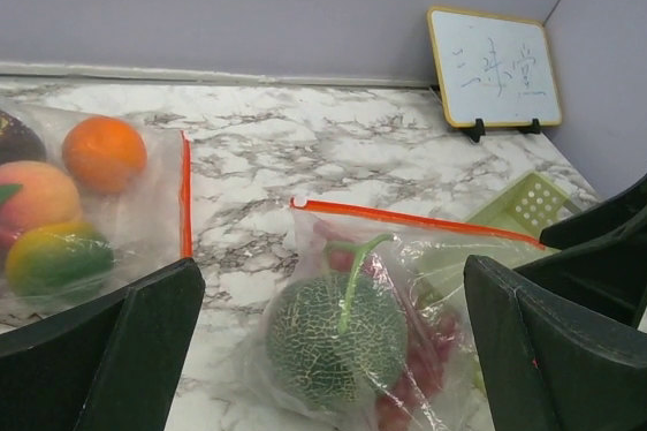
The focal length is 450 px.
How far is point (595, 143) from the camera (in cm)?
84.2
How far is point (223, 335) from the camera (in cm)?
42.1
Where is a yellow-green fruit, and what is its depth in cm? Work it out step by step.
Pixel: (62, 262)
Edges: (59, 224), (59, 300)
Apparent size = 300 - 224 = 76 px
True size ≈ 6.1 cm
Distance = focal length · true size / apparent size = 450 · 6.1 / 76 = 36.1 cm
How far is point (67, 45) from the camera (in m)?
0.58
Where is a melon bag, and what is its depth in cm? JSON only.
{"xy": [362, 348], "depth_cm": 32.9}
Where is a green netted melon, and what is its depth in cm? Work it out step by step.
Pixel: (333, 365)
Edges: (270, 359), (406, 322)
Apparent size = √((406 - 270)² + (359 - 322)²) = 141 px
True size ≈ 10.9 cm
Distance = focal length · true size / apparent size = 450 · 10.9 / 141 = 34.8 cm
